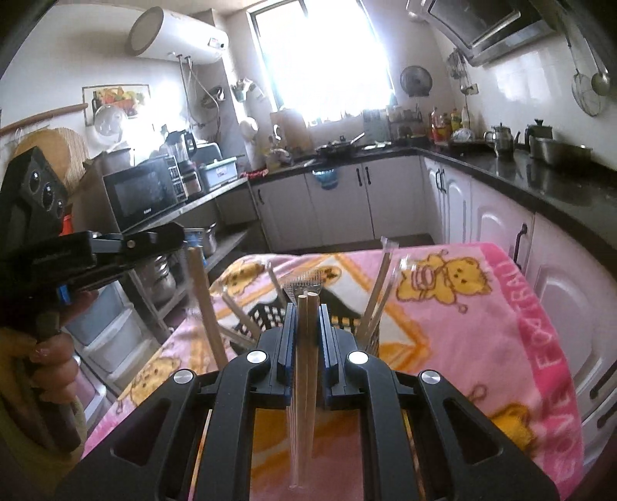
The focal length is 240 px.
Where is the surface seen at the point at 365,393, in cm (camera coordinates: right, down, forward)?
(1.9, 4.5, 6.4)

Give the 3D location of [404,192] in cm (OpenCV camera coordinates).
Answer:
(68.0, -41.9, 150.7)

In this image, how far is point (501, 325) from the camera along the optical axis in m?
0.280

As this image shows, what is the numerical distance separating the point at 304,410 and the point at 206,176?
1.513 m

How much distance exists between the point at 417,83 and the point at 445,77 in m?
0.291

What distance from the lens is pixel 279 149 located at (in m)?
1.899

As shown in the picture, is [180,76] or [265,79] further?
[265,79]

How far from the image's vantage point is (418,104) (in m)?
1.579

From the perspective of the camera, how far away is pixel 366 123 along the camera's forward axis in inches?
71.40

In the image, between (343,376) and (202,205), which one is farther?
(202,205)

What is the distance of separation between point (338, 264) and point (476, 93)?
1675mm

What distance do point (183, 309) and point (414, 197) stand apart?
1.594 meters

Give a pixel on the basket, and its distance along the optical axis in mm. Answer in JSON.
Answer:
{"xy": [266, 320], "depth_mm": 332}

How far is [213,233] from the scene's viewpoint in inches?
54.31

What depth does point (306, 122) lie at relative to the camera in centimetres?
199.4

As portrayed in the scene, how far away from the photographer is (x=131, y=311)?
765 millimetres

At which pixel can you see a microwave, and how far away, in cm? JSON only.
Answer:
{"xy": [143, 193], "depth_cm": 86.6}

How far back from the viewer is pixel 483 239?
2.089 ft

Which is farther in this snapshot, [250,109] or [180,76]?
[250,109]
